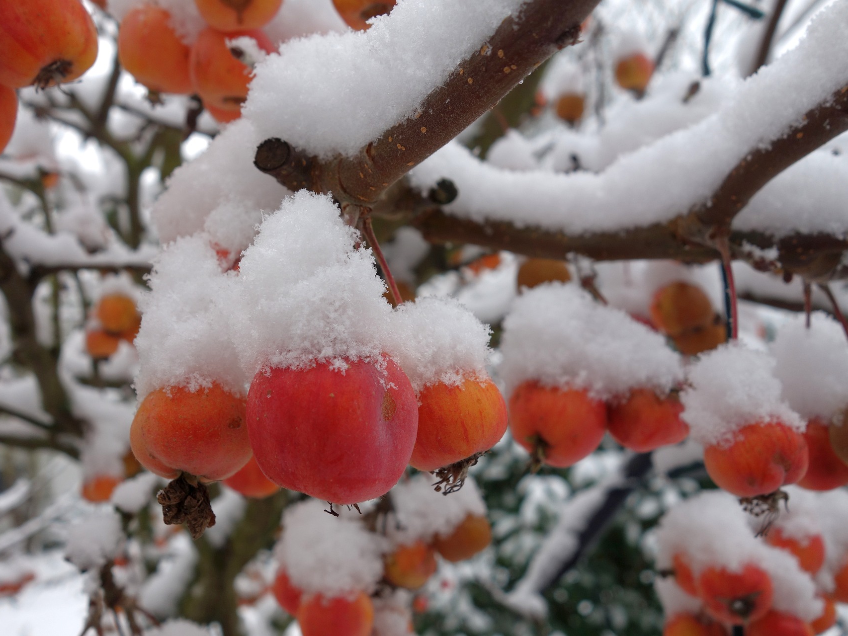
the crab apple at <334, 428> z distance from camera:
4.1 in
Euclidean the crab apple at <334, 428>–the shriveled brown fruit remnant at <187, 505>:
1.8 in
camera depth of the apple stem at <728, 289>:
6.8 in
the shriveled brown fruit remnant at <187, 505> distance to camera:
5.0 in
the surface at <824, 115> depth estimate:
5.6 in
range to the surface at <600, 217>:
8.0 in
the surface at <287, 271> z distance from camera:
4.4 in
